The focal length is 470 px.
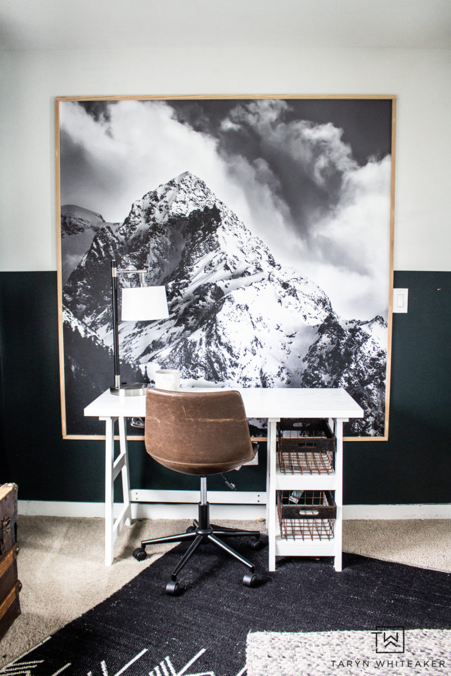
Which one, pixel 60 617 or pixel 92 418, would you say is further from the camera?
pixel 92 418

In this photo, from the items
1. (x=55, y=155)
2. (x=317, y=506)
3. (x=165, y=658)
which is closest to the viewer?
(x=165, y=658)

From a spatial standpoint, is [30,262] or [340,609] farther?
[30,262]

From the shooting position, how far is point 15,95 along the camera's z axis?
2.53 m

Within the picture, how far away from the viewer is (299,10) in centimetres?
213

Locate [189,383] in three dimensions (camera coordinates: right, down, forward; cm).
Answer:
(-20, 26, 262)

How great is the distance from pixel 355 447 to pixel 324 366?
0.50 m

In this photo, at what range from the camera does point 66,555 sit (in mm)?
2328

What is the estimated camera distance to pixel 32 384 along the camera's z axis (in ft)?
8.79

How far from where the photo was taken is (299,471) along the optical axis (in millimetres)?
2232

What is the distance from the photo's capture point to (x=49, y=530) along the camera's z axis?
8.44 ft

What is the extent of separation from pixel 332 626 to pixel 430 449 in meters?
1.23

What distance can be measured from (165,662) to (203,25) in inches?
108

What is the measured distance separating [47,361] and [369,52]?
2.44m

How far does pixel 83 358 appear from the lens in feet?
8.66

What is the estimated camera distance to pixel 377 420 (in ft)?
8.59

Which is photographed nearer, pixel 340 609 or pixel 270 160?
pixel 340 609

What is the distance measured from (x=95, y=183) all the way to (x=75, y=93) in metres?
0.49

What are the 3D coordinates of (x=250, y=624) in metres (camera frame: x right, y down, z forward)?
(0.10, 1.12, 1.82)

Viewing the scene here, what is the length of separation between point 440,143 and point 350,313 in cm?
102

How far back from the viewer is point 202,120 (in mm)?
2504

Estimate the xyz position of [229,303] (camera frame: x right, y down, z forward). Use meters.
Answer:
(0.02, -0.19, 2.59)

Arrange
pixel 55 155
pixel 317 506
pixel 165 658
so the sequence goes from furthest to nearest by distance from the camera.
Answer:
pixel 55 155
pixel 317 506
pixel 165 658
